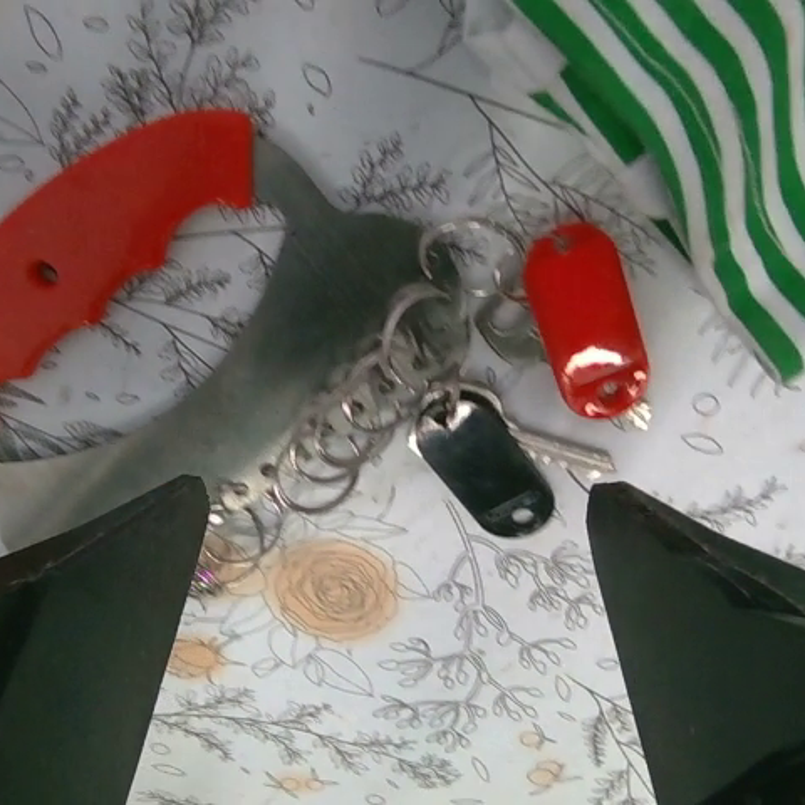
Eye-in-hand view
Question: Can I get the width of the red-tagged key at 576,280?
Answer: Looks like 2.1cm.

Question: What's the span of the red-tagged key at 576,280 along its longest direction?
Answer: My estimate is 4.7cm.

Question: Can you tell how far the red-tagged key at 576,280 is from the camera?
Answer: About 14.3cm.

